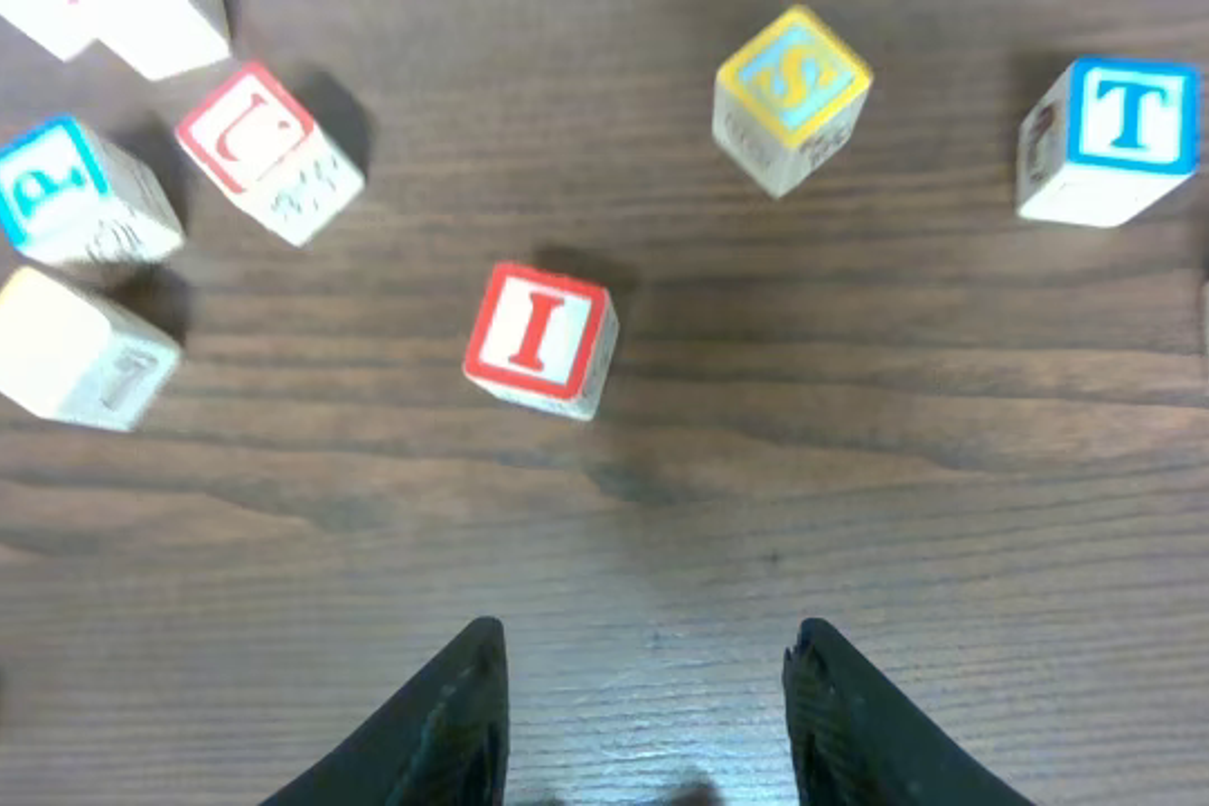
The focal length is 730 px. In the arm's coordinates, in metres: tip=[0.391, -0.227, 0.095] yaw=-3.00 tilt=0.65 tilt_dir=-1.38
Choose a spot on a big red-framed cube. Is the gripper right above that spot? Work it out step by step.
Big red-framed cube: at (256, 142)
Spot straight below the gripper: (652, 600)
Error right in the picture ≈ -0.106 m
Error up in the picture ≈ 0.119 m
Picture right, in the arm's axes = (cos(yaw), sin(yaw)) = (cos(-3.00), sin(-3.00)) = (-0.990, -0.141)
Picture up, in the arm's axes = (-sin(yaw), cos(yaw)) = (0.141, -0.990)
Move = error right × picture right + error up × picture up = -0.106 × (-0.990, -0.141) + 0.119 × (0.141, -0.990) = (0.122, -0.103) m
Goal = tip + move = (0.391, -0.227) + (0.122, -0.103) = (0.513, -0.330) m
Distance to move = √(0.122² + (-0.103)²) = 0.160 m
Lined up (within 0.02 m)? 0.160 ≥ 0.02, so no
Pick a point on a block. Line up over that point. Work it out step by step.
Block: at (1111, 126)
Spot straight below the gripper: (652, 600)
Error right in the picture ≈ 0.114 m
Error up in the picture ≈ 0.116 m
Picture right, in the arm's axes = (cos(yaw), sin(yaw)) = (cos(-3.00), sin(-3.00)) = (-0.990, -0.141)
Picture up, in the arm's axes = (-sin(yaw), cos(yaw)) = (0.141, -0.990)
Move = error right × picture right + error up × picture up = 0.114 × (-0.990, -0.141) + 0.116 × (0.141, -0.990) = (-0.097, -0.131) m
Goal = tip + move = (0.391, -0.227) + (-0.097, -0.131) = (0.294, -0.358) m
Distance to move = √((-0.097)² + (-0.131)²) = 0.163 m
Lined up before moving (within 0.02 m)? 0.163 ≥ 0.02, so no
